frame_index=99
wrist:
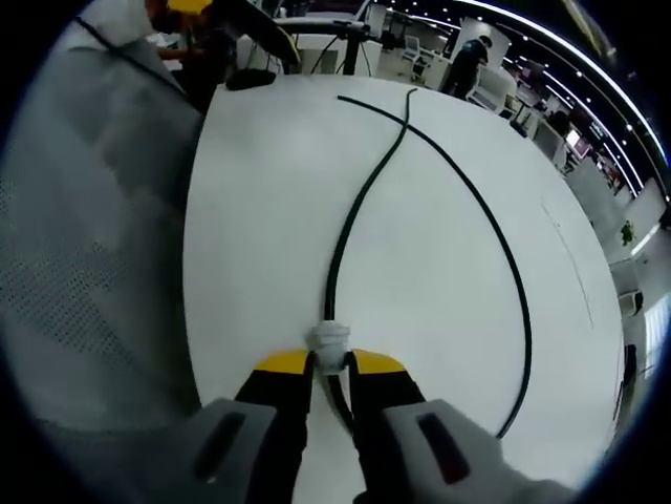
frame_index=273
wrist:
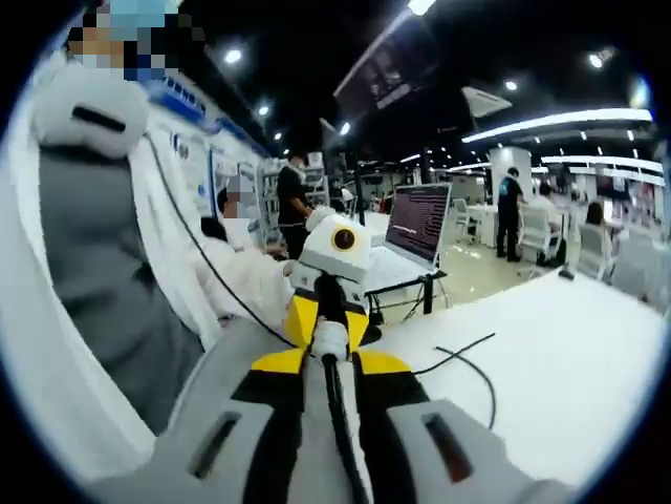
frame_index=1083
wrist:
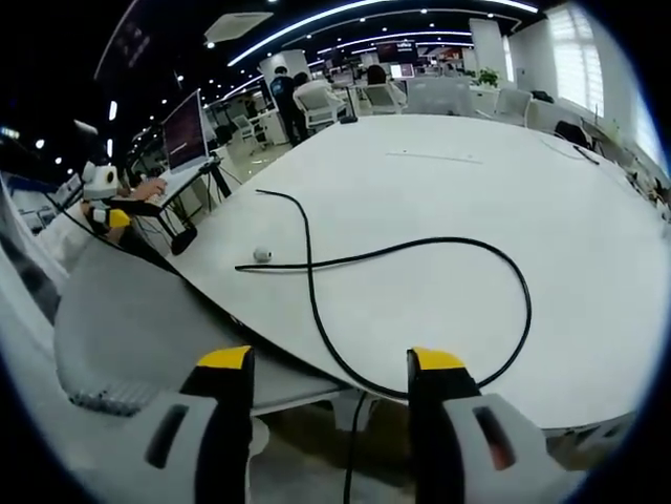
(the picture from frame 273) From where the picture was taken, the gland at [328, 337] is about 13 centimetres away.
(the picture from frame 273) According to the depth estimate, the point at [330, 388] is 10 centimetres from the camera.
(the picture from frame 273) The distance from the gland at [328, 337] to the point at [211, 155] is 290 centimetres.
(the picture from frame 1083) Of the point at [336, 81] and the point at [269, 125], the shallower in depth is the point at [336, 81].
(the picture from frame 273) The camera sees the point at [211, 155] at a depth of 224 centimetres.
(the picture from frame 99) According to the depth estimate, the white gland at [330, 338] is 12 centimetres from the camera.
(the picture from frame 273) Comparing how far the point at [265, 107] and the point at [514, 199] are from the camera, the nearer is the point at [514, 199].
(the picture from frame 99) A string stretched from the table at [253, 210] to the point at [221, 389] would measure 14 centimetres.
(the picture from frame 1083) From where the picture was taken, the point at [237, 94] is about 415 centimetres away.
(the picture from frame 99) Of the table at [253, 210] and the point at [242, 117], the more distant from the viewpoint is the point at [242, 117].
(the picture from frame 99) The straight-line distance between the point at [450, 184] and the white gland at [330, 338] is 23 centimetres.
